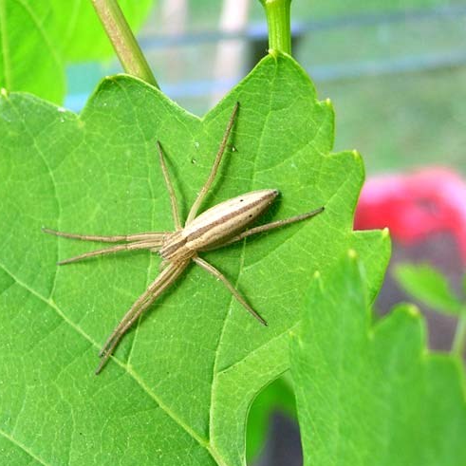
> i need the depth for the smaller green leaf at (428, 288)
Roughly 25.8 cm
